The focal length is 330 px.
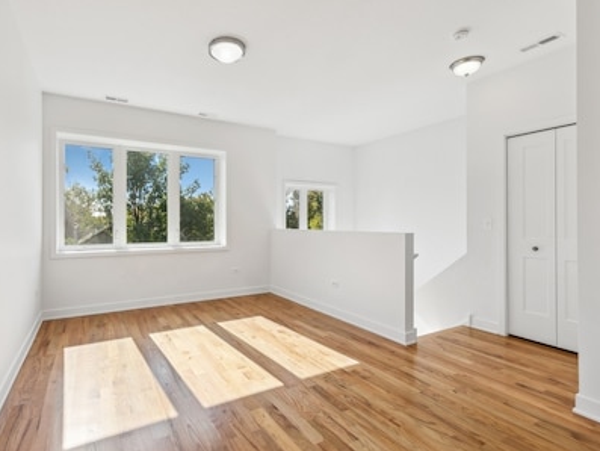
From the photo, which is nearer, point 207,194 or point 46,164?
point 46,164

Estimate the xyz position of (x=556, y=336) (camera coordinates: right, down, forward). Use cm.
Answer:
(226, 100, 344)

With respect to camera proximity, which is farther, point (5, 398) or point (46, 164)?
point (46, 164)

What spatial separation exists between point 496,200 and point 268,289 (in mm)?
3195

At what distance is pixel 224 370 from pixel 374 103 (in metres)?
3.63

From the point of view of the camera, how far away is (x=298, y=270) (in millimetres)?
4679

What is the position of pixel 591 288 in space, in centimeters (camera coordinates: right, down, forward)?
(169, 37, 229)

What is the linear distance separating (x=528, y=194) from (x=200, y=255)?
383 cm

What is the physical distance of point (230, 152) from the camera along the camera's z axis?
4.84m

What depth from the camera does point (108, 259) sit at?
149 inches

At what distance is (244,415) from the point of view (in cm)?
199

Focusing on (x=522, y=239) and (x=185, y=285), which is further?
(x=185, y=285)

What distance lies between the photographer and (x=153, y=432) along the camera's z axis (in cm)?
176

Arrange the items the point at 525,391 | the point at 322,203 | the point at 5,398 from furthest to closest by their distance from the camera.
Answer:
1. the point at 322,203
2. the point at 525,391
3. the point at 5,398

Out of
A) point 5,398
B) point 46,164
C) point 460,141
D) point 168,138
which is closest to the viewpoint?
point 5,398

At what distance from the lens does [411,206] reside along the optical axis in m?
5.82

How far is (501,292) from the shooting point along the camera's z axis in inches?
147

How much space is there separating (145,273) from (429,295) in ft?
13.3

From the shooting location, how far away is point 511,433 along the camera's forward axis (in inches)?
80.8

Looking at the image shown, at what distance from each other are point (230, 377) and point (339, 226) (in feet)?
15.0

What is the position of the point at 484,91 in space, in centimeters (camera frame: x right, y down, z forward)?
(187, -142, 381)

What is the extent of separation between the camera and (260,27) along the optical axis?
252 centimetres

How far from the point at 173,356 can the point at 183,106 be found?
9.84 ft
